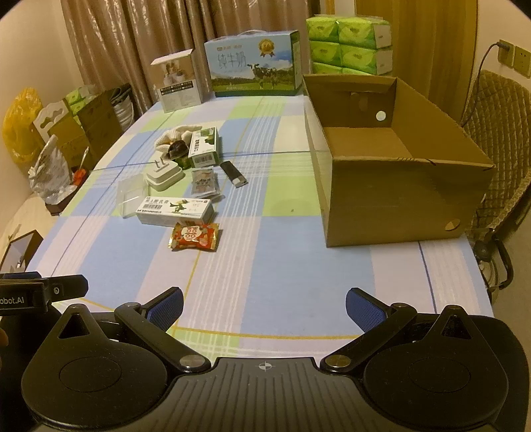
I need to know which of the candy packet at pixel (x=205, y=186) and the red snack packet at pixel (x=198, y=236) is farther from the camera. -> the candy packet
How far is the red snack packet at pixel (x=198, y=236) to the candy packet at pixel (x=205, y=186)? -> approx. 9.8 cm
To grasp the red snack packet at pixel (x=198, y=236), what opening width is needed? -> approx. 3.1 cm
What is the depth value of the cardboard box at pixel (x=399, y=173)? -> approx. 21.4 cm
